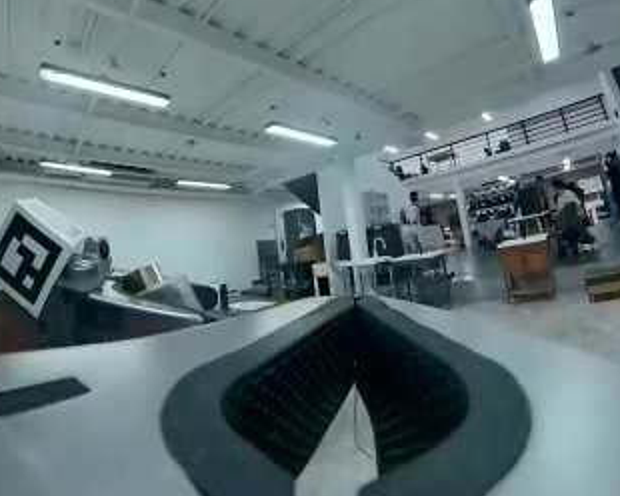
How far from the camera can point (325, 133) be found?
15.079 feet

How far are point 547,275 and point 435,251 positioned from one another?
1.862 metres

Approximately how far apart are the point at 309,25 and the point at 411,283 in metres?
3.983

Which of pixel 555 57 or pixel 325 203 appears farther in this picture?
pixel 325 203

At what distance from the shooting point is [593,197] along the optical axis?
5.151m

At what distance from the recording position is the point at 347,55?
97.49 inches

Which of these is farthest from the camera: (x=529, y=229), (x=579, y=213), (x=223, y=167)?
(x=223, y=167)

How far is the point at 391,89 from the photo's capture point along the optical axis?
3234 millimetres

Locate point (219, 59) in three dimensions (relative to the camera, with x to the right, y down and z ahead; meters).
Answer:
(-0.923, -1.702, 2.429)

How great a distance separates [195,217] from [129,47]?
350.5 centimetres

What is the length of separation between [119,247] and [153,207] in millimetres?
886

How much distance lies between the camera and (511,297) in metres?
3.546

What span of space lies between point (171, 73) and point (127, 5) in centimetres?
111.6

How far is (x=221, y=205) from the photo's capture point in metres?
5.600

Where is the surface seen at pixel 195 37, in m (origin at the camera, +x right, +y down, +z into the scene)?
(-0.953, -1.533, 1.887)

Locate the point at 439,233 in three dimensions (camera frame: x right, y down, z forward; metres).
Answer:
(2.181, -0.178, 4.916)

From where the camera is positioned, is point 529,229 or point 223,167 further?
point 223,167

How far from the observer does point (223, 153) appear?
5.118 metres

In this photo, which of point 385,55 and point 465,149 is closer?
point 385,55

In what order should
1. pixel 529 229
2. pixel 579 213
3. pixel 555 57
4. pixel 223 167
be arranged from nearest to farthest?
pixel 555 57 < pixel 579 213 < pixel 529 229 < pixel 223 167

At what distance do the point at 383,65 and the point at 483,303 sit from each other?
3403mm

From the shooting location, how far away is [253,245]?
5910mm

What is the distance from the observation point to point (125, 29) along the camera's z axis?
177.2cm
